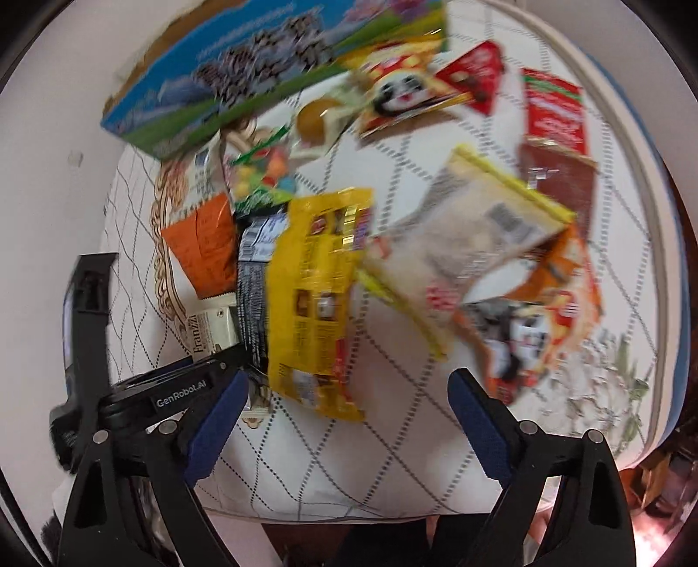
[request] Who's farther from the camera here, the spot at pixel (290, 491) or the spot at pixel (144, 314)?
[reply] The spot at pixel (144, 314).
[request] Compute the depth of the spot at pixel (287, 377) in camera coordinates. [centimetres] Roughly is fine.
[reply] 15 cm.
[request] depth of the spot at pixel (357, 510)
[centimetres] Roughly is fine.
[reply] 15 cm.
